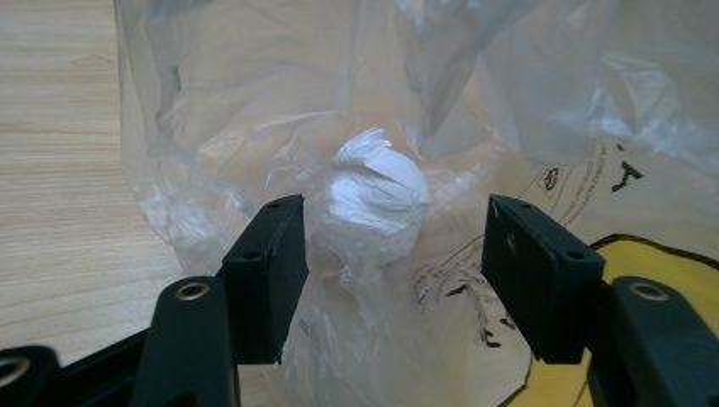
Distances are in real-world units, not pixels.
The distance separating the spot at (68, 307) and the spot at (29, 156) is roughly 88 millimeters.
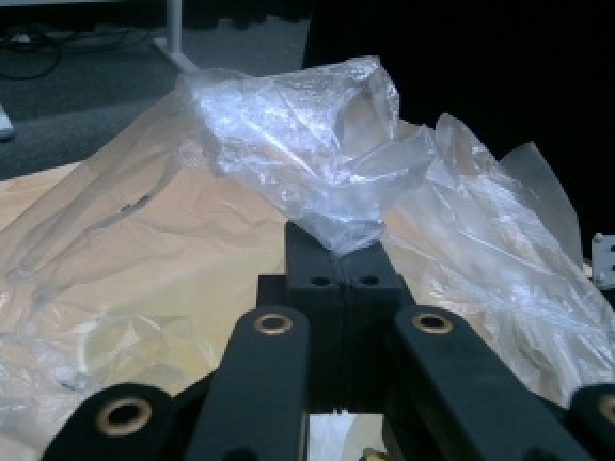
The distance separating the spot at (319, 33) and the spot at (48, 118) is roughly 946 millimeters.
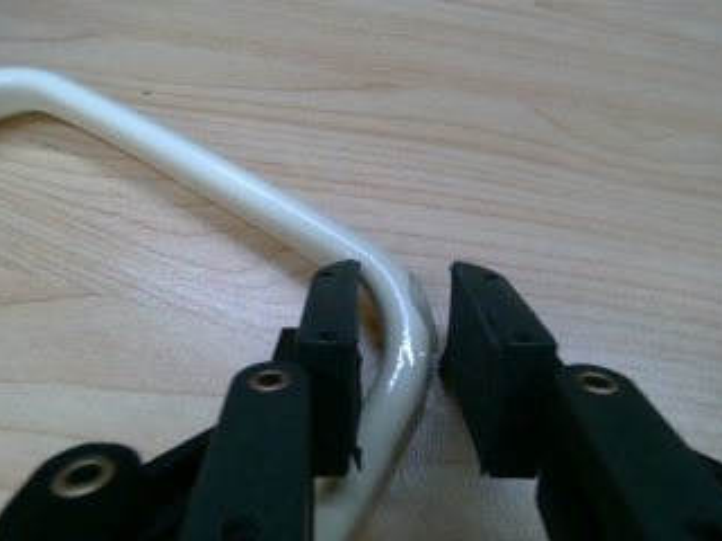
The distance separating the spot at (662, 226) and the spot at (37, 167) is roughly 178 millimeters.
